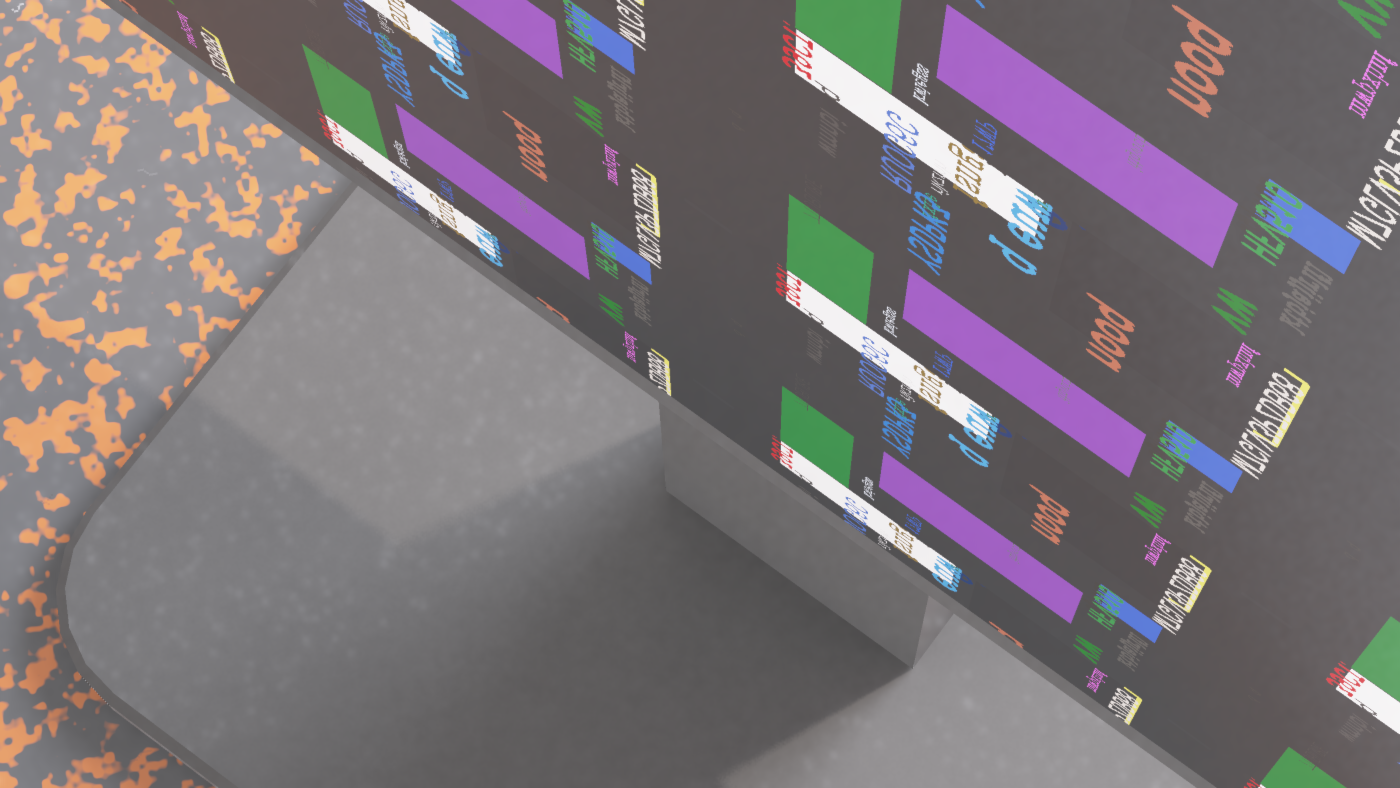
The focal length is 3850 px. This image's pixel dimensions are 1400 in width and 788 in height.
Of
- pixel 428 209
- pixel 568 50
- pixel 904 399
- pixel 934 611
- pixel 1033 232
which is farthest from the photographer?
pixel 934 611

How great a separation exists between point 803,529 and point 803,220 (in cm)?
20.1

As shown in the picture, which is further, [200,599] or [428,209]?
[200,599]

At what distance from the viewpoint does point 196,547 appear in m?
0.693

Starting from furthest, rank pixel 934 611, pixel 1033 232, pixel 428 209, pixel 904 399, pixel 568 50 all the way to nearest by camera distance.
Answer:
pixel 934 611 > pixel 428 209 > pixel 904 399 > pixel 568 50 > pixel 1033 232

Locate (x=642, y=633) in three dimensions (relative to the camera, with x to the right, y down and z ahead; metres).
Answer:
(-0.010, 0.043, 0.688)

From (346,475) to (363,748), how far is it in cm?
5.0

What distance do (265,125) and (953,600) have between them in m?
0.211

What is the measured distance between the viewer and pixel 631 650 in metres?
0.687

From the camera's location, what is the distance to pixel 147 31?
0.602 m

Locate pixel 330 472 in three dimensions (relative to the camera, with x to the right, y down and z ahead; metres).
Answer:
(-0.067, 0.014, 0.696)

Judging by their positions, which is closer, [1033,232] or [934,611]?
[1033,232]

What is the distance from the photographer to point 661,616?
2.260 ft

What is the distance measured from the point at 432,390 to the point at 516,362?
0.053 feet

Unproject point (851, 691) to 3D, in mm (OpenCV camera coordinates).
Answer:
(27, 53, 685)

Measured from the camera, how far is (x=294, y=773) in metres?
0.682

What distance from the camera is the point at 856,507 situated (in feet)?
1.831

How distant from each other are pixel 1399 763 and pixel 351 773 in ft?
0.823

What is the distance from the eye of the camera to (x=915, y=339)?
0.462 m

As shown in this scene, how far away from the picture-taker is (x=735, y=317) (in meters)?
0.510

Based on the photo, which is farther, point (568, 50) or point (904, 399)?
point (904, 399)

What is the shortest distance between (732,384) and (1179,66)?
0.215m

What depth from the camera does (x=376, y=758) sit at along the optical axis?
26.87 inches
